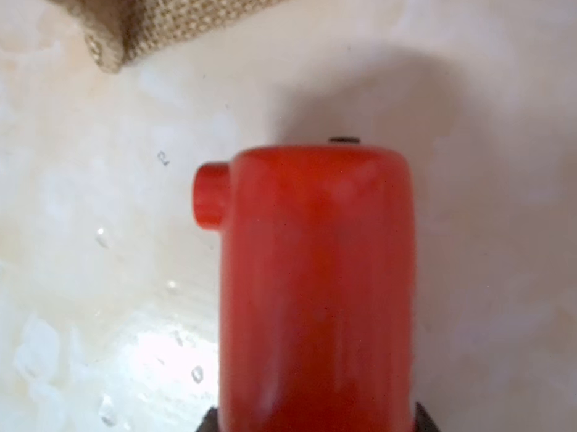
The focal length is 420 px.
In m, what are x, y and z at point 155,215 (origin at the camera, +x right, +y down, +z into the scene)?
(-0.033, -0.001, 0.108)

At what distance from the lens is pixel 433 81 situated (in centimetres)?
8.7

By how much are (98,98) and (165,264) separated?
4.3 cm

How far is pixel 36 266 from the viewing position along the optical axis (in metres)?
0.12

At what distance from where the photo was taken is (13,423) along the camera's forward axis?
128 mm

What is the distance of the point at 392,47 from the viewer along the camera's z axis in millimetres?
89

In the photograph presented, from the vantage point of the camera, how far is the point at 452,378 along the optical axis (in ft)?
0.31

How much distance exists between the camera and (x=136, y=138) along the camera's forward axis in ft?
0.35

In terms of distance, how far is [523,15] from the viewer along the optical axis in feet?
0.27

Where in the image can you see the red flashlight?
(316,283)

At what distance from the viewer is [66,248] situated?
11.6cm

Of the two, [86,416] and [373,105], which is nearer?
[373,105]

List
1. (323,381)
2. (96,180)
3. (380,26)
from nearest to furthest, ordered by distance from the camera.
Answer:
(323,381) → (380,26) → (96,180)

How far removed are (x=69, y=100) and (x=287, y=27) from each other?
0.06 meters

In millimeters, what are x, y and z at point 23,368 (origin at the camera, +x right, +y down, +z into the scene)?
(-74, 40, 125)

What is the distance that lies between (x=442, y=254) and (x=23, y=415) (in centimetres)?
12.4

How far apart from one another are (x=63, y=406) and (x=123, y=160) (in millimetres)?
67

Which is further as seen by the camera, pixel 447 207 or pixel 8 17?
pixel 8 17
